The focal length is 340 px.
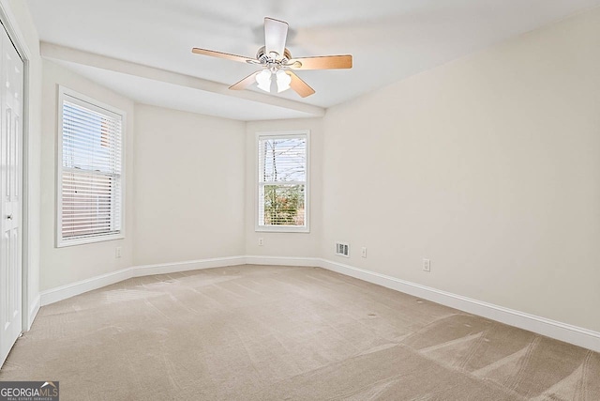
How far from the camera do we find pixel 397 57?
11.5ft

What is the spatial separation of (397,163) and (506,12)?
1890mm

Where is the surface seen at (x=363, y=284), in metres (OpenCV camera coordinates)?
(0.82, 1.08, 4.48)

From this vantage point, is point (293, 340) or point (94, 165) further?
point (94, 165)

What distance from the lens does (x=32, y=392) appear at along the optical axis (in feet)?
6.34

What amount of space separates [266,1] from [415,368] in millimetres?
2773

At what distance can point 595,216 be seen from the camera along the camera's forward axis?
2.54 metres

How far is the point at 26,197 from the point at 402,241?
146 inches

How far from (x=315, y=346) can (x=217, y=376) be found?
0.76 metres

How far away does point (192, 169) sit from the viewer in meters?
5.25

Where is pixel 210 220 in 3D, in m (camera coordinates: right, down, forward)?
(-1.41, 0.31, 5.43)

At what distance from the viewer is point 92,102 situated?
13.1ft

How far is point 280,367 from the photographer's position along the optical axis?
7.26 ft

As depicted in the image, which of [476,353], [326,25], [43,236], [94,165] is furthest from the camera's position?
[94,165]

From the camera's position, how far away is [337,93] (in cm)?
465

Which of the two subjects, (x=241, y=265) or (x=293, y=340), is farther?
(x=241, y=265)

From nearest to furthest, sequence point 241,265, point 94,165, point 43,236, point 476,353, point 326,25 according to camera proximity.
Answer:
1. point 476,353
2. point 326,25
3. point 43,236
4. point 94,165
5. point 241,265

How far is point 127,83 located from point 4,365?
2977 millimetres

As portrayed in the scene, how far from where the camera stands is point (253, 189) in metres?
5.77

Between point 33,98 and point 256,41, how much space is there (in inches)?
78.9

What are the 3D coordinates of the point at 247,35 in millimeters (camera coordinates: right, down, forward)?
(-468, -1484, 3100)

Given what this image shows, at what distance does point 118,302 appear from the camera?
3.54 meters

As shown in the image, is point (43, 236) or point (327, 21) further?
point (43, 236)
